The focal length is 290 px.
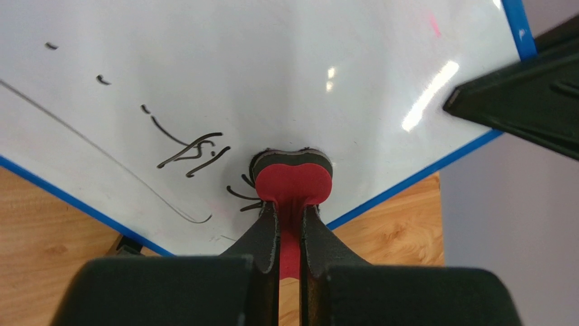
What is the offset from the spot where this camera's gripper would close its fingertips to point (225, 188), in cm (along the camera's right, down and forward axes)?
(-3.4, -0.7, 0.3)

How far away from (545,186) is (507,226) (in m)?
0.07

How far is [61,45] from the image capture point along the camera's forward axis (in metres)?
0.11

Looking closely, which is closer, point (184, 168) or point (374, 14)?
point (374, 14)

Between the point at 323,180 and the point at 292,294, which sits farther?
the point at 292,294

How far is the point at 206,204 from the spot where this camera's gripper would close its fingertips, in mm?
46

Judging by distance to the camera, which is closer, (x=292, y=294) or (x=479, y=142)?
(x=479, y=142)

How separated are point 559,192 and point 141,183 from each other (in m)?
0.49

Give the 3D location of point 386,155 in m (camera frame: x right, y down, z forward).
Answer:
(0.048, -0.005, 0.150)

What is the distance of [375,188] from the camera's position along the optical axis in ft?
0.52

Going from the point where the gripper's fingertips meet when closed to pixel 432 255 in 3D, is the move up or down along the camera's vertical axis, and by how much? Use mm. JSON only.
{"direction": "down", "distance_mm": 100}

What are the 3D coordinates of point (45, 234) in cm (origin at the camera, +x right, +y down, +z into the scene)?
(-13.5, 3.7, 15.9)

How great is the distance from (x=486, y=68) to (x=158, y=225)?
0.569 ft

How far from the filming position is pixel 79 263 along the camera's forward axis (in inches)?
6.57

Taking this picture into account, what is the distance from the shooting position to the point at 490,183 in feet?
1.40

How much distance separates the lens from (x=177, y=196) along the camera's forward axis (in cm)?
15.1

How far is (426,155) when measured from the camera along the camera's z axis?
0.15m

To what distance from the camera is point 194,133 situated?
0.446 feet

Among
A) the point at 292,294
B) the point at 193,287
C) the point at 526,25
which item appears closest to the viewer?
the point at 193,287

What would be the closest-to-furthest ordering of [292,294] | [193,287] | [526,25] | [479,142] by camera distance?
[193,287], [526,25], [479,142], [292,294]

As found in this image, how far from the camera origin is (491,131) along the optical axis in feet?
0.45

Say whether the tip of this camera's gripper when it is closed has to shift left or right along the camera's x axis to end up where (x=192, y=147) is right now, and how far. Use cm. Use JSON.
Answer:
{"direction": "left", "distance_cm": 4.7}

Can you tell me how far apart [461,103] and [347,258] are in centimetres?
8.7

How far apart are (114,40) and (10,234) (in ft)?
0.39

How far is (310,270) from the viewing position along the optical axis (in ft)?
0.24

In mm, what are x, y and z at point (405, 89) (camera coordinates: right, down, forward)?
(50, -34, 130)

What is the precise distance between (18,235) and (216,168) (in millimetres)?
112
